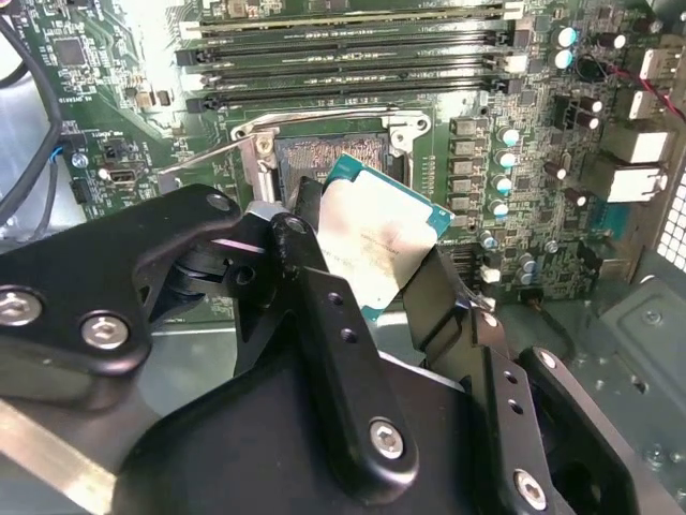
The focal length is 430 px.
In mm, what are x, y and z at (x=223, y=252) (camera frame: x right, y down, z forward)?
(-28, -1, 102)

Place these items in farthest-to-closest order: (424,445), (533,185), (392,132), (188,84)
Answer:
(533,185) → (392,132) → (188,84) → (424,445)

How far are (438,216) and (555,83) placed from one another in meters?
0.13

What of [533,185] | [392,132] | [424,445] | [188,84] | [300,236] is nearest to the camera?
[424,445]

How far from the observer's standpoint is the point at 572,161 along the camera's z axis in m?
0.23

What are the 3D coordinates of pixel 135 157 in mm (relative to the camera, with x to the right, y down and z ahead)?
(-110, -53, 226)

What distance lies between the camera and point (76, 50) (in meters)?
0.20

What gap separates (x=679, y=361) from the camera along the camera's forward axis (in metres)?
0.18

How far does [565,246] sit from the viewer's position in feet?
0.85

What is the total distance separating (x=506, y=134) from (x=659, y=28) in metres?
0.08

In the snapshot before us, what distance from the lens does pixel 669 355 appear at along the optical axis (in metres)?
0.18

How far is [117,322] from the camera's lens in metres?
0.06

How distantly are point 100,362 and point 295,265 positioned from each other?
4.6cm

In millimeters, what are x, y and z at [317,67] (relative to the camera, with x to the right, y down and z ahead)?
(-11, -91, 205)

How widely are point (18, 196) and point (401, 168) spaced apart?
0.18 meters

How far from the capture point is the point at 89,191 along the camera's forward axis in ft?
0.77

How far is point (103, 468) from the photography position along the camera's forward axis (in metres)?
0.05

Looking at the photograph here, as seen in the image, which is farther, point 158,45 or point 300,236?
point 158,45

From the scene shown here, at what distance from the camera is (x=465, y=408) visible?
0.09m

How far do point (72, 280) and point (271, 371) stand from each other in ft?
0.12

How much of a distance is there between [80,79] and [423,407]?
8.81 inches

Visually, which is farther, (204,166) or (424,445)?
(204,166)

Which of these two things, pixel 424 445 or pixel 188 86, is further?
pixel 188 86
